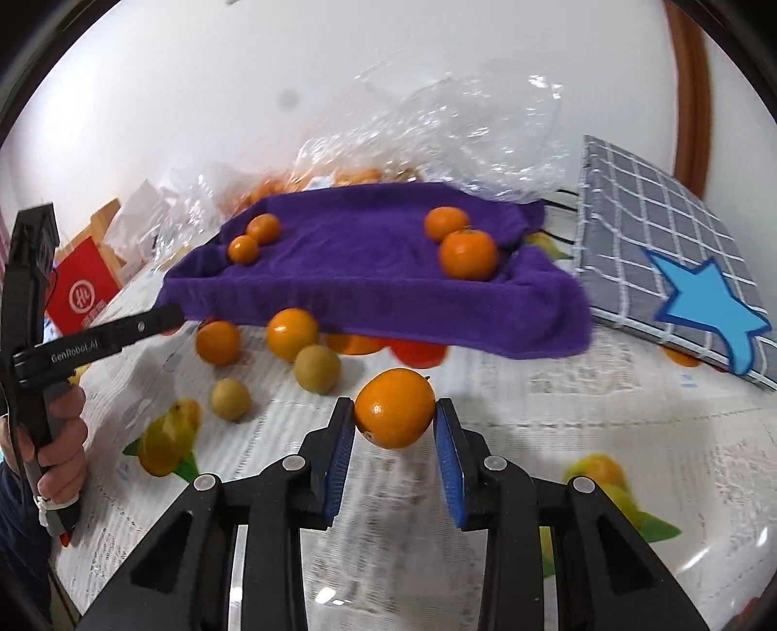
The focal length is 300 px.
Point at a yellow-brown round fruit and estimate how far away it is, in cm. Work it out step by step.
Pixel: (316, 364)
Edge pixels: (294, 363), (340, 375)
Apparent span = √((340 - 294)² + (375 - 363)²) = 48 px
Real span ≈ 2.6 cm
Distance from the camera = focal length · real span / apparent span = 300 · 2.6 / 48 = 16.2 cm
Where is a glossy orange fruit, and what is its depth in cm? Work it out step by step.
Pixel: (395, 406)
Edge pixels: (364, 435), (428, 381)
Apparent span = √((428 - 364)² + (435 - 381)²) = 84 px
Real span ≈ 3.2 cm
Distance from the camera = focal length · real span / apparent span = 300 · 3.2 / 84 = 11.4 cm
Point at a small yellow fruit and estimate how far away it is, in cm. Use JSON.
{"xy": [230, 397], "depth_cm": 15.1}
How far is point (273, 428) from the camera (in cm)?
15.3
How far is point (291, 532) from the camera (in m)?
0.05
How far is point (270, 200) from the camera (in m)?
0.37
